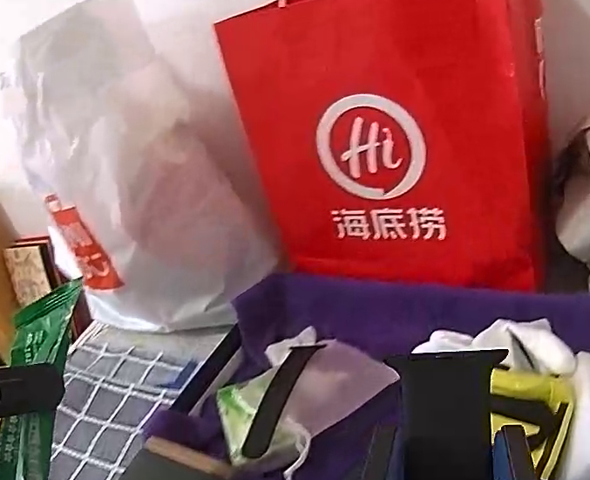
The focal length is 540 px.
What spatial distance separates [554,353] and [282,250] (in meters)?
0.303

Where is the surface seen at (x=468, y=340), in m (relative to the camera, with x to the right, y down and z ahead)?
(0.118, 0.069, 0.350)

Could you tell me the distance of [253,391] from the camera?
1.261 ft

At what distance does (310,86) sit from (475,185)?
5.60 inches

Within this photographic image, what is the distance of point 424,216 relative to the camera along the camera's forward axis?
0.401 meters

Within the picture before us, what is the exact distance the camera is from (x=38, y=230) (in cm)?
90.4

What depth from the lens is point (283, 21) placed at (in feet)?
1.235

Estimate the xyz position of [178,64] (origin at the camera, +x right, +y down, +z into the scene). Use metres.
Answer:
(-0.141, -0.197, 0.581)

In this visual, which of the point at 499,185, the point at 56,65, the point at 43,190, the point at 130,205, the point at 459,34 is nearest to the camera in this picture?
the point at 459,34

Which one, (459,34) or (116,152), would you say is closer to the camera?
(459,34)

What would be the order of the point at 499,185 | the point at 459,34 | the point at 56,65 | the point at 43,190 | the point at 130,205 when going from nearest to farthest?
the point at 459,34 → the point at 499,185 → the point at 56,65 → the point at 130,205 → the point at 43,190

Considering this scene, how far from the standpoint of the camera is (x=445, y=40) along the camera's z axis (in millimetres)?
327

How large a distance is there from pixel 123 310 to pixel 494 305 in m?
0.357

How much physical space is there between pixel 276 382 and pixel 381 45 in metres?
0.250

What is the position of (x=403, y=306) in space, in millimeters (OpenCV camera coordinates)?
(88, 55, 432)

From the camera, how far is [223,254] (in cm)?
49.5

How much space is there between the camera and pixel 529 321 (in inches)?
14.74

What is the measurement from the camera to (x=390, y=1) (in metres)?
0.331

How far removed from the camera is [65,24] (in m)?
0.375

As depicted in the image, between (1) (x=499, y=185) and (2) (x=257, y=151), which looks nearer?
(1) (x=499, y=185)

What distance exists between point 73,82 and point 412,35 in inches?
10.48

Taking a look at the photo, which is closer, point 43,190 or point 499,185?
point 499,185

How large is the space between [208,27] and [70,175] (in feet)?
0.718
